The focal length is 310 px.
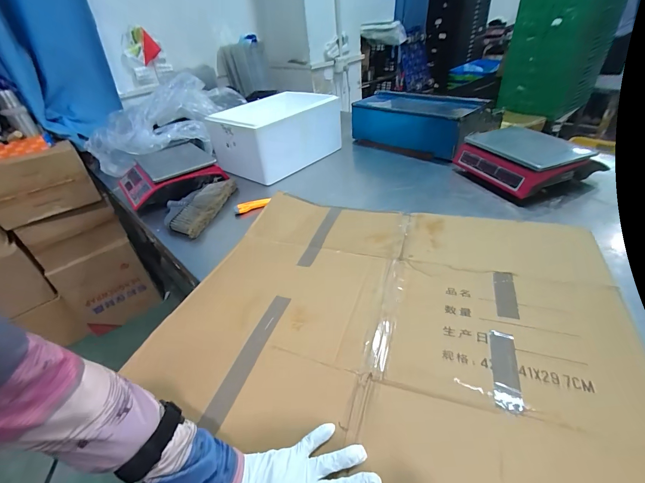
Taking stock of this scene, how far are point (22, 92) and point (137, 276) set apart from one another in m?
0.878

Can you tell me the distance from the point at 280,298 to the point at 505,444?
1.417ft

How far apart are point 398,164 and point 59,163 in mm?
1345

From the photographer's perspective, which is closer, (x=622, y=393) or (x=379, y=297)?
(x=622, y=393)

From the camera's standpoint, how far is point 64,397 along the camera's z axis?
27.4 centimetres

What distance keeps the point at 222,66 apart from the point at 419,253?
5.632 ft

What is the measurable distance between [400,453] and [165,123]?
1.378 meters

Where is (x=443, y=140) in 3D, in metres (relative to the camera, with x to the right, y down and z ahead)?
(0.466, -0.392, 1.203)

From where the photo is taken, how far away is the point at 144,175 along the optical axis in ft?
3.592

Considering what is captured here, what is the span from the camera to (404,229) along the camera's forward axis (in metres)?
0.800

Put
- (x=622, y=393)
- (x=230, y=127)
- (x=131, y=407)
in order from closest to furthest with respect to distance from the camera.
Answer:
(x=131, y=407) → (x=622, y=393) → (x=230, y=127)

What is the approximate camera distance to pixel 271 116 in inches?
53.76

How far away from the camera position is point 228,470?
352 mm

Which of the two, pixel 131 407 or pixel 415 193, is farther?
pixel 415 193

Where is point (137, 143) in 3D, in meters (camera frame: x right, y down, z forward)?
(-0.708, -0.376, 1.190)

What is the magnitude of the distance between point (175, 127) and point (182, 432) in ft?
3.967

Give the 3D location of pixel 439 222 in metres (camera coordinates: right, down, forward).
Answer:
(0.303, -0.049, 0.805)

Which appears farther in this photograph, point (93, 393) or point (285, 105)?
point (285, 105)

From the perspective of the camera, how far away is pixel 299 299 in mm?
635

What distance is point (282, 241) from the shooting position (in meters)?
0.798

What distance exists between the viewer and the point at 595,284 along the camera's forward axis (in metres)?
0.598

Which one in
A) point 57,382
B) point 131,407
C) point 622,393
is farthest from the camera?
point 622,393

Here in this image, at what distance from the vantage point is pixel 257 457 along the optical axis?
39.5 centimetres
